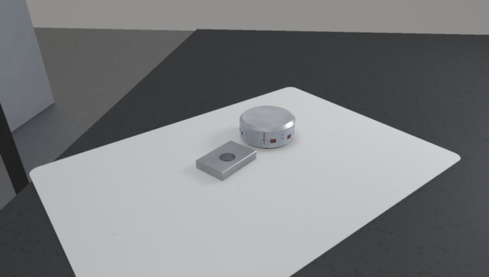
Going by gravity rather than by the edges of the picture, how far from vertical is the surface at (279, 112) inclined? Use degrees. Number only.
90

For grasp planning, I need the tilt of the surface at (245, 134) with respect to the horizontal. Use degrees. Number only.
90

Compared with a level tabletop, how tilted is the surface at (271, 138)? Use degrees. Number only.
90

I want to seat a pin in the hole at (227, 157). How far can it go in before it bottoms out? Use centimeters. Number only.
1

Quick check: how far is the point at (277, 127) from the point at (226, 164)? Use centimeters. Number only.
10

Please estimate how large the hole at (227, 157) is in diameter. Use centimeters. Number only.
2

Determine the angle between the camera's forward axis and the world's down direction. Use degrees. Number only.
61

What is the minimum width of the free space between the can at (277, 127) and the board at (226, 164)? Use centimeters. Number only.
2

